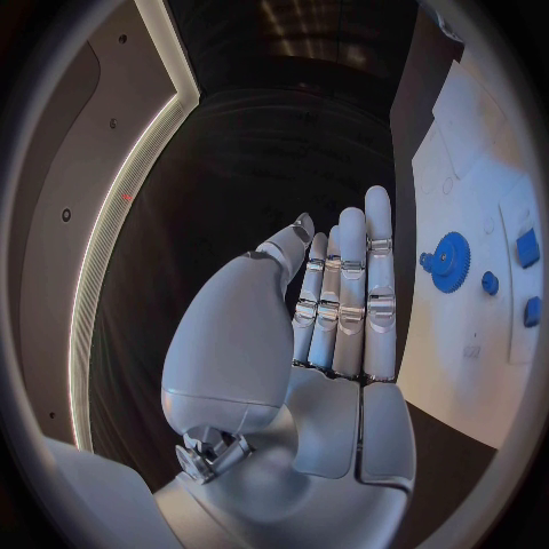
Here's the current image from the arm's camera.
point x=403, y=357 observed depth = 19.1 centimetres
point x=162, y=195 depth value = 78.3 centimetres
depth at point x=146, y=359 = 58.4 centimetres
